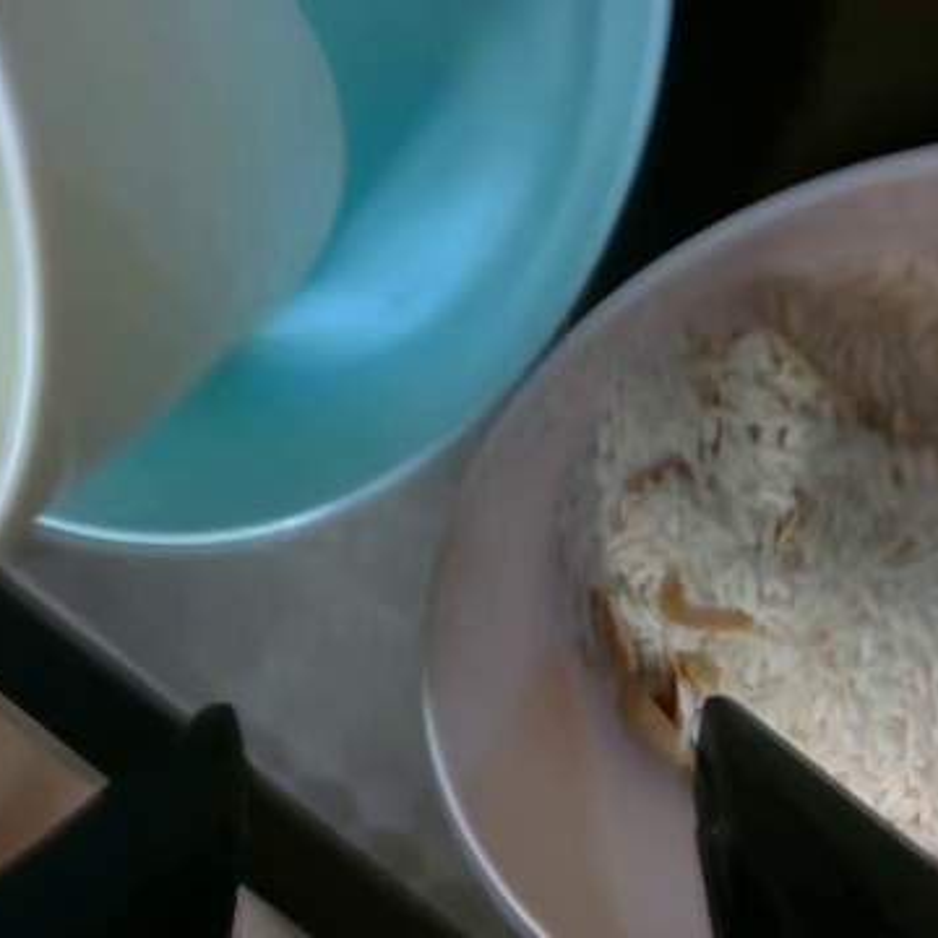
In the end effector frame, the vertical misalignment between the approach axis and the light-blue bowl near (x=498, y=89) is 70mm up.
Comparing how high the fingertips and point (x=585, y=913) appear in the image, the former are higher.
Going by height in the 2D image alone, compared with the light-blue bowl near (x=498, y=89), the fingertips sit lower.
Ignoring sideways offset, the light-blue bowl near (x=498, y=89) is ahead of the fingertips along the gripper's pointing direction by 62mm.
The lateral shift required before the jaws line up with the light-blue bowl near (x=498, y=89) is 6mm right.
